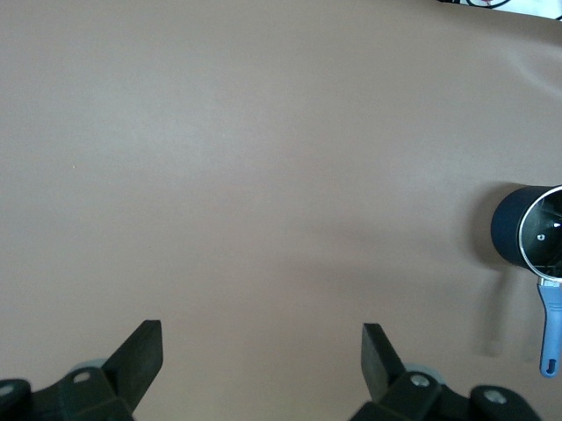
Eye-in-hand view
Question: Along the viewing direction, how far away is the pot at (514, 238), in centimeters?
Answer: 59.3 centimeters.

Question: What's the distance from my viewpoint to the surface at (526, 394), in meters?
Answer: 0.702 meters.

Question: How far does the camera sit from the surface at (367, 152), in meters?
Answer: 0.648 meters.

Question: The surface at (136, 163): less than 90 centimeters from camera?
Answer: Yes.

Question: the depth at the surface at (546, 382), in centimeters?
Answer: 70.0 centimeters.

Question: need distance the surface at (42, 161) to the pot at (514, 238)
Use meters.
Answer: 0.873 meters.

